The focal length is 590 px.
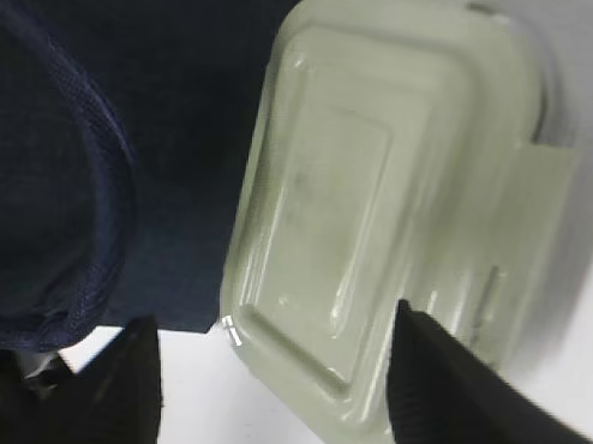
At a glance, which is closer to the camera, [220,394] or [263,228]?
[263,228]

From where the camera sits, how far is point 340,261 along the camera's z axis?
18.2cm

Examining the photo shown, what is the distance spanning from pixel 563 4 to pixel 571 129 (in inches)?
1.59

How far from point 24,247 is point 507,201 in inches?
6.54

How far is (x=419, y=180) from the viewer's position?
161 millimetres

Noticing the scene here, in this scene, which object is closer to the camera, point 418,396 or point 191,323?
point 418,396

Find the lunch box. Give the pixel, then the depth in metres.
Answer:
(375, 197), 0.172 metres

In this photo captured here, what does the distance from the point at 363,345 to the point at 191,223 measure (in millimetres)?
114

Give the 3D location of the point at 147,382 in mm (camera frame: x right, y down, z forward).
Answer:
(-27, 29, 105)

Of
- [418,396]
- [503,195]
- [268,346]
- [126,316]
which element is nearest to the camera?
[418,396]

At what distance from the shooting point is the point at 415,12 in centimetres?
16.5

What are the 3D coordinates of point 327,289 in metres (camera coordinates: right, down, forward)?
(0.010, 0.022, 0.187)

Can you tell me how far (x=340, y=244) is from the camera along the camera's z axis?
0.598 ft

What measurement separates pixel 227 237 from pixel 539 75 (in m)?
0.170

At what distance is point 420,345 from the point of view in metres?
0.102

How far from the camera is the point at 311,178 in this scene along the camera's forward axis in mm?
191

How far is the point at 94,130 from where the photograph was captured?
17.1 cm

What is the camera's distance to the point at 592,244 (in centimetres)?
18.5
